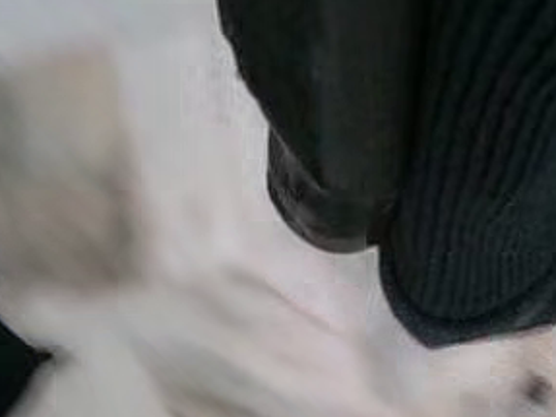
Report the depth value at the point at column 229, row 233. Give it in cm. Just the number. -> 94.8
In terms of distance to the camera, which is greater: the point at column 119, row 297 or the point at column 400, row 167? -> point at column 119, row 297
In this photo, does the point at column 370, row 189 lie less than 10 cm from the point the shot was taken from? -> Yes
